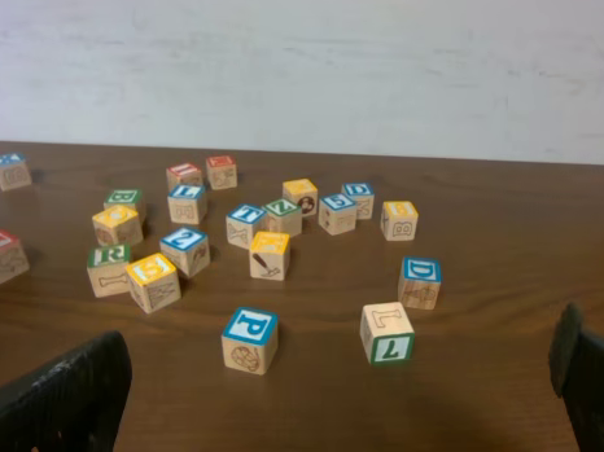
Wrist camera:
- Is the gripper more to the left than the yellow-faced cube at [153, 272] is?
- No
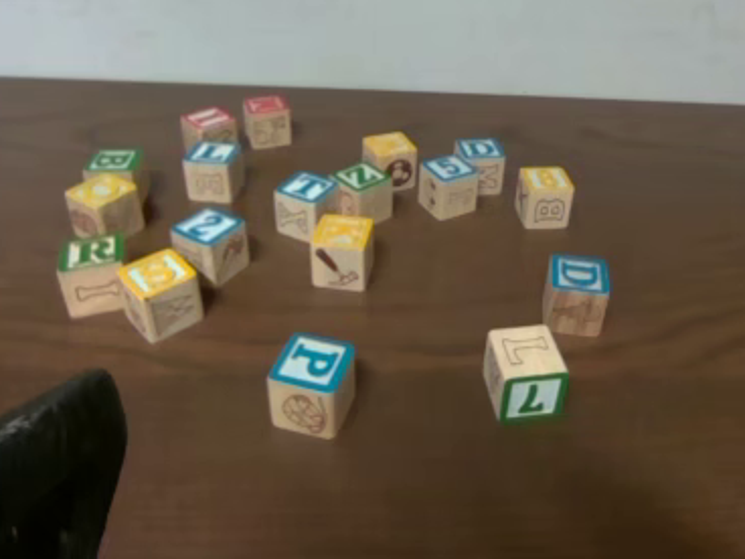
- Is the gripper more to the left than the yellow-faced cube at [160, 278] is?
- No
